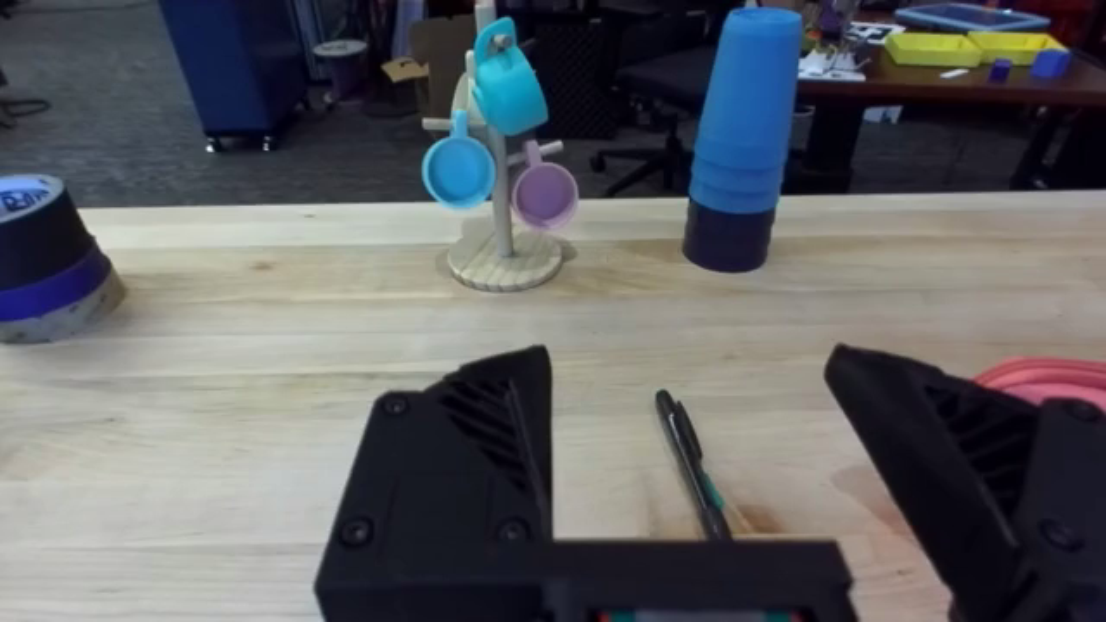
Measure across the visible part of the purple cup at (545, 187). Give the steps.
Actual size ≈ 5.4 cm
Endpoints: (517, 180), (577, 195)
Size in the image = √((577 - 517)² + (195 - 180)²) = 62 px
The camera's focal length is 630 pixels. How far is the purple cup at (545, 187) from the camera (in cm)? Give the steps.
Distance = focal length · actual size / size in the image = 630 · 5.4 / 62 = 54.9 cm
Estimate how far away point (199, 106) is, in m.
3.049
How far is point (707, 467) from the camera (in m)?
0.376
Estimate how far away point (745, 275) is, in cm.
54.2
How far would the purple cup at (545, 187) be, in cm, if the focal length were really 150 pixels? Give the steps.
Distance = focal length · actual size / size in the image = 150 · 5.4 / 62 = 13.1 cm
